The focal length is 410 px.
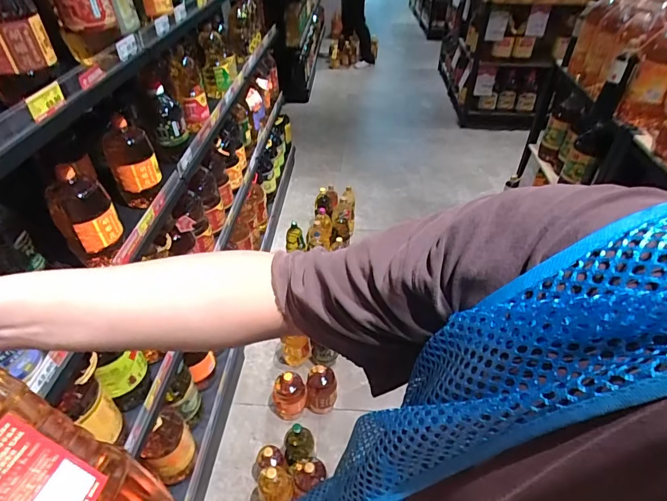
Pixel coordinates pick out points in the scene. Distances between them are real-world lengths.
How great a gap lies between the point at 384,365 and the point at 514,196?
0.663ft

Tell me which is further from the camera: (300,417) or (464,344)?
(300,417)

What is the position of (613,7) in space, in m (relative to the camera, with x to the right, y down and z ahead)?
(0.945, -0.821, 1.394)

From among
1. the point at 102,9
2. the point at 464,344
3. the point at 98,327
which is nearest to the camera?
the point at 464,344

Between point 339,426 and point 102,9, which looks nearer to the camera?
point 102,9

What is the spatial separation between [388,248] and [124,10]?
1.229 meters

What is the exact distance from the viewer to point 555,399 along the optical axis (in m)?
0.193

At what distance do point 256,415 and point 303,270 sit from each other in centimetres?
145.2

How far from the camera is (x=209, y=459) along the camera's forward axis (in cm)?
142.4

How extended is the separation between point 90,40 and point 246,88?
1.257 metres

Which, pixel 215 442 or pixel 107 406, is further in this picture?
pixel 215 442

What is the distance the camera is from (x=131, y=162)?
108.5 cm

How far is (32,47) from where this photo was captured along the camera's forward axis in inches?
28.00

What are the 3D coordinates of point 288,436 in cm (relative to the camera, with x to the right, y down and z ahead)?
(-14.7, 60.7, 135.0)

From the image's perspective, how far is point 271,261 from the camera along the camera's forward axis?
405 mm

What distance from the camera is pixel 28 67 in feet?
2.359

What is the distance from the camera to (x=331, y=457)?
1477 mm

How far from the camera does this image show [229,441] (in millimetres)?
1565

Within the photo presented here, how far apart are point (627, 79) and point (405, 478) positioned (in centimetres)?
149.0

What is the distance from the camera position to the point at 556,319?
0.212m

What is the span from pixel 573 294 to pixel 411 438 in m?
0.127

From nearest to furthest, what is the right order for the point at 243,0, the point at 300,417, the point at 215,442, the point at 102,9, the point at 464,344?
the point at 464,344, the point at 102,9, the point at 215,442, the point at 300,417, the point at 243,0

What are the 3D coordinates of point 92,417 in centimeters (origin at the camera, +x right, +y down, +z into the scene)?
(-54.0, 37.4, 92.4)
